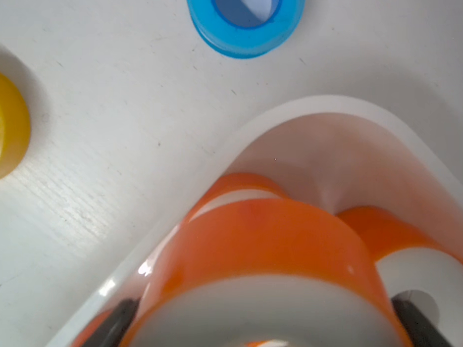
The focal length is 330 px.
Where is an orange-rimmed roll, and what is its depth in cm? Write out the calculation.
Position in the image: (264, 270)
Edges: (138, 313), (393, 313)
Apparent size = 393 - 138 = 255 px
Real size ~ 5.4 cm
Distance from the camera = focal length * real size / apparent size = 330 * 5.4 / 255 = 7.0 cm
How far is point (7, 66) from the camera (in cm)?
15.8
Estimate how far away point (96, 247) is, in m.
0.173
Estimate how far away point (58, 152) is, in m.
0.165
